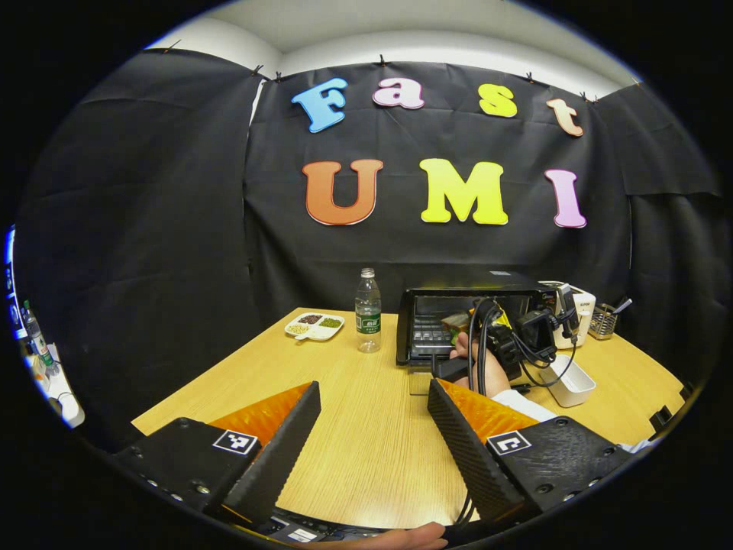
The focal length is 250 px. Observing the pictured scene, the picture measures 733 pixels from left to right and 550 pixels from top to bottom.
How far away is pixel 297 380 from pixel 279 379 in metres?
0.039

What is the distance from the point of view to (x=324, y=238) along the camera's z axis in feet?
2.944

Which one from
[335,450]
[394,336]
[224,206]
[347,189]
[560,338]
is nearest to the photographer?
[335,450]

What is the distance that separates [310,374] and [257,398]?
12.8 centimetres

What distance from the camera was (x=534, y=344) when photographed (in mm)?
292

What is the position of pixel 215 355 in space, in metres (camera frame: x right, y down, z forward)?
(-0.561, 0.330, 0.730)

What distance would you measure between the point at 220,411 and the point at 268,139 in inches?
41.33

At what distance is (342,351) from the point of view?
1.828ft

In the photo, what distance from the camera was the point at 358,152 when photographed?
852 millimetres

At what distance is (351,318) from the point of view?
2.559 ft

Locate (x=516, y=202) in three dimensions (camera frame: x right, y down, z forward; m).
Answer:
(0.576, -0.323, 0.779)

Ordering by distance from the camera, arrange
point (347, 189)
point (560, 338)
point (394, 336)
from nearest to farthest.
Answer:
point (560, 338), point (394, 336), point (347, 189)

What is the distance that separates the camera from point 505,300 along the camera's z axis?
428mm

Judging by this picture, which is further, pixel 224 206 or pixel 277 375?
pixel 224 206

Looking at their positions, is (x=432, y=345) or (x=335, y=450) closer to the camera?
(x=335, y=450)

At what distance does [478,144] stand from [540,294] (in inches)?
29.96

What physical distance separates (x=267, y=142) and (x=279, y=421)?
1075mm

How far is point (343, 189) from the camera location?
874 millimetres

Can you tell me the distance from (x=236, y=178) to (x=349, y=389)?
886 millimetres

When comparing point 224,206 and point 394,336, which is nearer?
point 394,336

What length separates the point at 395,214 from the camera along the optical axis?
34.13 inches

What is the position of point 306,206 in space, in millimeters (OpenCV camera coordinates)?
(-231, -297, 882)

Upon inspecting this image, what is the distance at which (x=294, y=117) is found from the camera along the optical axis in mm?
812
